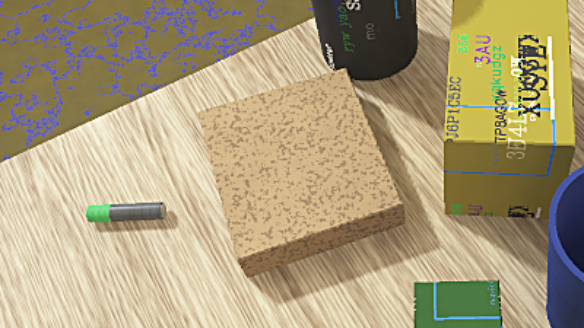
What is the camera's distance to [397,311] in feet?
1.274

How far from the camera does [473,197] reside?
1.293 ft

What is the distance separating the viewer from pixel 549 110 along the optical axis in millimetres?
352

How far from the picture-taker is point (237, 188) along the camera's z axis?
0.424m
